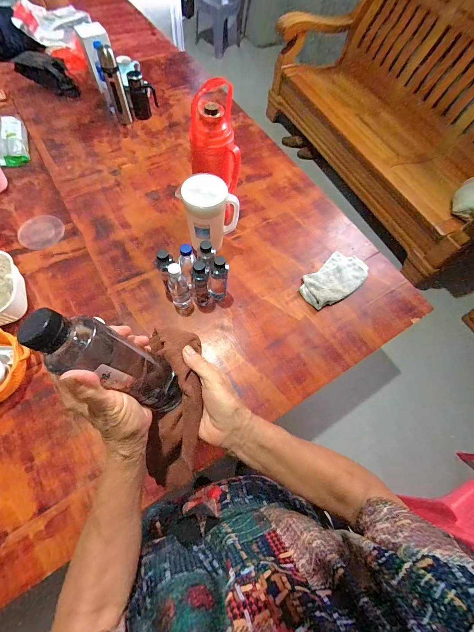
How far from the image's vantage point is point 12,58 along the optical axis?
4.300 feet

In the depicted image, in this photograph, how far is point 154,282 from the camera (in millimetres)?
873

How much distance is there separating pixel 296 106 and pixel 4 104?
164.3 cm

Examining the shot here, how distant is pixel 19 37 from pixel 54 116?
1.632 feet

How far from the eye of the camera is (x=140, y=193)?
3.378 ft

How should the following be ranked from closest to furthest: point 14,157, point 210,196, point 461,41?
point 210,196, point 14,157, point 461,41

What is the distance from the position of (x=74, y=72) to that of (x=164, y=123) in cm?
50.0

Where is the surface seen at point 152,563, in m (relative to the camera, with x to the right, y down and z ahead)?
(-0.087, 0.255, 0.281)

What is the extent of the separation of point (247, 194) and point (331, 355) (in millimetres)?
674

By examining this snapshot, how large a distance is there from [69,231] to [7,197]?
0.31 metres

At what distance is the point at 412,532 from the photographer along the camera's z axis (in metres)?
0.24

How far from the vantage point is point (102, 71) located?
1.04 metres

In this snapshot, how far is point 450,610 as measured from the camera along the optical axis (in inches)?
6.85

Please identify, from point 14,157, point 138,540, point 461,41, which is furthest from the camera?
point 461,41

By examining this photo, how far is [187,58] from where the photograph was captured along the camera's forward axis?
1487mm

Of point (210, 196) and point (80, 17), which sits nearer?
point (210, 196)

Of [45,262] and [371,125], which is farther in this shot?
[371,125]

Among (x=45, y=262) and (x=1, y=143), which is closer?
(x=45, y=262)

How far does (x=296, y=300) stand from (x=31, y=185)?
1.08 metres

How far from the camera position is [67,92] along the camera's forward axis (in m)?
1.28

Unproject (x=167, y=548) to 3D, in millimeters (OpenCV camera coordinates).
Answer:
(-77, 256, 300)

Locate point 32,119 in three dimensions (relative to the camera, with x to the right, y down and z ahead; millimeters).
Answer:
(-865, -832, 1153)

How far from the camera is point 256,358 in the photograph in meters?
0.79
